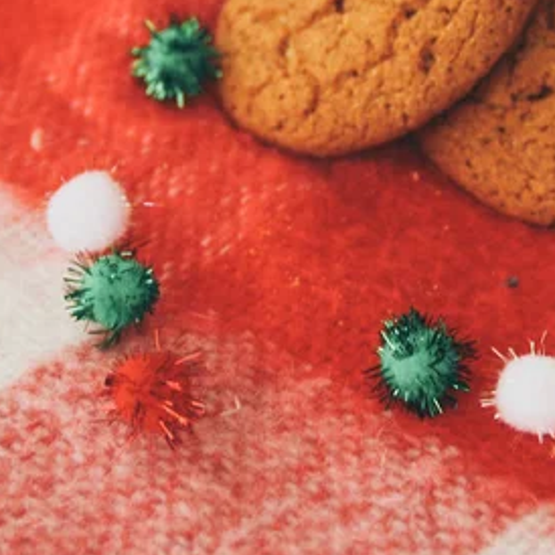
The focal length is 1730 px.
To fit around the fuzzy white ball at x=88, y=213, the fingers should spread 1.3 cm.
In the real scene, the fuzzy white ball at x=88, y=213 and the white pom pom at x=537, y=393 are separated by 7.4 cm, point to point.
